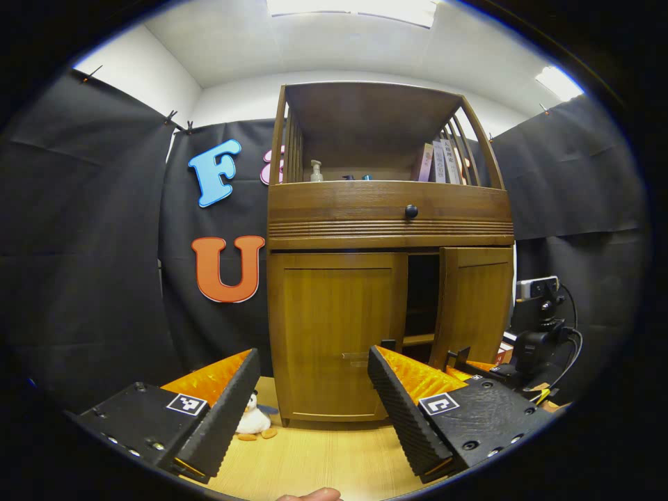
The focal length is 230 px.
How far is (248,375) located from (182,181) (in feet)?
3.16

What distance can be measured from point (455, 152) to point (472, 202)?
1.370 feet

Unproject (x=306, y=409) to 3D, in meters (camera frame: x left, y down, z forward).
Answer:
(0.058, 0.430, 0.400)

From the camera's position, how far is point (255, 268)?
78.9cm

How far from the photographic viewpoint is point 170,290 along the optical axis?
0.71 meters

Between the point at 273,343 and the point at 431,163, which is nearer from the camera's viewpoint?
the point at 273,343

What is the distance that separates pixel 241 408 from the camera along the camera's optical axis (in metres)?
0.08

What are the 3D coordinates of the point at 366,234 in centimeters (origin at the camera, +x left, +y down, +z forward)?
(-5.8, -3.3, 39.1)

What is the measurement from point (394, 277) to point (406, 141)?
71.1 cm

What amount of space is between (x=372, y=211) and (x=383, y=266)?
0.12 metres

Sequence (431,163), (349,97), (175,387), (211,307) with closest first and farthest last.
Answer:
(175,387), (349,97), (431,163), (211,307)

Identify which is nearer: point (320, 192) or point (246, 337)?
point (320, 192)

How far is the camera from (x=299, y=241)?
388mm

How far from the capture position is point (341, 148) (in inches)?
31.95

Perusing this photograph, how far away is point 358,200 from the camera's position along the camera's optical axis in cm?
40.0

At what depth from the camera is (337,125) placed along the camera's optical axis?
2.259ft

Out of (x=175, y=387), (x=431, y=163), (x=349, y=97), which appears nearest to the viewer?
(x=175, y=387)

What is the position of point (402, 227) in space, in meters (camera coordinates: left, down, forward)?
(-0.126, -0.048, 0.392)

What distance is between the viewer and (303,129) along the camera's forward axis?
701 millimetres

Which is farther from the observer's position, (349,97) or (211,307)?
(211,307)

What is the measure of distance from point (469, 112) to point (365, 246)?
614 mm

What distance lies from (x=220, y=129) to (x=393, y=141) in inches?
31.96

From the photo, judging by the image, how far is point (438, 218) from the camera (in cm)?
38.7
